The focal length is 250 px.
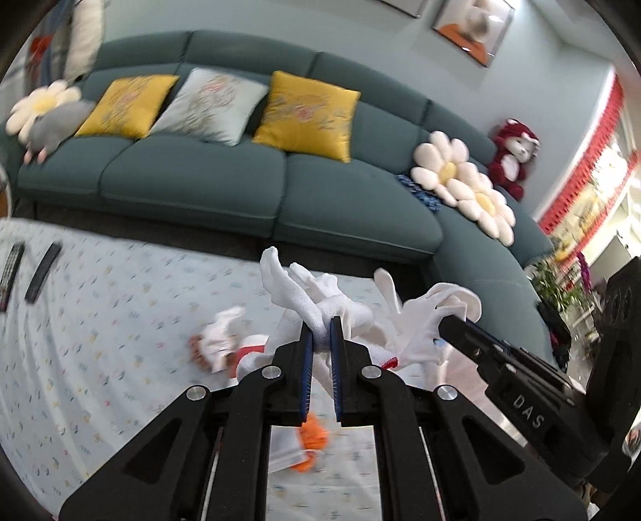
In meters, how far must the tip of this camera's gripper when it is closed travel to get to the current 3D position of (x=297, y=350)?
0.037

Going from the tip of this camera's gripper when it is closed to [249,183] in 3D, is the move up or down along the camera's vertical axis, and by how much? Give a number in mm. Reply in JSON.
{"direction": "up", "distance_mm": 290}

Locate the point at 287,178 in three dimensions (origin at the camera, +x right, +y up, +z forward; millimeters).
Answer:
(-126, 300, 869)

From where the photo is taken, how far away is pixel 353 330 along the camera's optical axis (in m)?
0.126

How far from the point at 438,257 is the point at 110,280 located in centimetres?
109.5

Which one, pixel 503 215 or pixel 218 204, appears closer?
pixel 218 204

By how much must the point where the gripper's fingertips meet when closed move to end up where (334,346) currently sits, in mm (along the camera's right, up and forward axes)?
(6, -1, -34)

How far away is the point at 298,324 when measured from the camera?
12.4 centimetres

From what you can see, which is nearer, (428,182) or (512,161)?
(428,182)

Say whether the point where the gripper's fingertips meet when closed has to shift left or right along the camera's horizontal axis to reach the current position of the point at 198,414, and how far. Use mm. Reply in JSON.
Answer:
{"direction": "left", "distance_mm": 37}

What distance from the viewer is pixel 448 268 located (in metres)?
0.910

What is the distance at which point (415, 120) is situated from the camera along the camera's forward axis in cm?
123.7

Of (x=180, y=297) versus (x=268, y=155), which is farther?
(x=268, y=155)

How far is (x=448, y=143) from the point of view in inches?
48.93

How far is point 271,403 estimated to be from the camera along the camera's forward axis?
70 millimetres

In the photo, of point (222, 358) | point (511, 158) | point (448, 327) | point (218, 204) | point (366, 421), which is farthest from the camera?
point (511, 158)

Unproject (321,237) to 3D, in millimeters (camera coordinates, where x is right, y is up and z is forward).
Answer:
(1, 80, 874)

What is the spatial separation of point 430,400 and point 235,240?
3.248ft

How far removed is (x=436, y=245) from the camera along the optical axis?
3.236 feet

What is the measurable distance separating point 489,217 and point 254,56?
153.1 centimetres

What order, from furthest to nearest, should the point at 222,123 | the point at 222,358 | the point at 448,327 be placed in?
the point at 222,123, the point at 222,358, the point at 448,327

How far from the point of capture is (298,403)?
0.069 meters

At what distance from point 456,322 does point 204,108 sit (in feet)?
3.570

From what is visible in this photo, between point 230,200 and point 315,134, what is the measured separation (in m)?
0.499

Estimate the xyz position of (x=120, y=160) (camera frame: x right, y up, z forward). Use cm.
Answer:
(-74.3, 36.8, 63.0)

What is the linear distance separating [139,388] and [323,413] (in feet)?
0.915

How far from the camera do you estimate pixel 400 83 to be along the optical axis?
111.6cm
